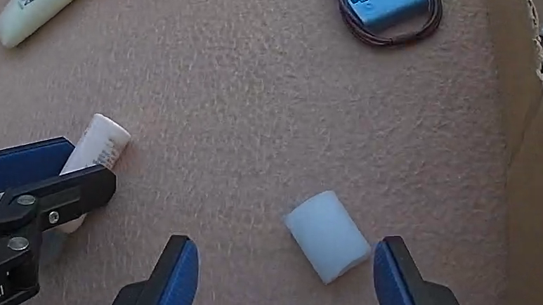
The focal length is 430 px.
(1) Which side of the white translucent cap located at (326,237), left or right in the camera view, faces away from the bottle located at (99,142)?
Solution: right
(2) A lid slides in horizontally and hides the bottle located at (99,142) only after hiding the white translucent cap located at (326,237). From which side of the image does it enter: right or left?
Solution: right
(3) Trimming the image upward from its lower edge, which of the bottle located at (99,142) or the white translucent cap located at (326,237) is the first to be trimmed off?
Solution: the white translucent cap
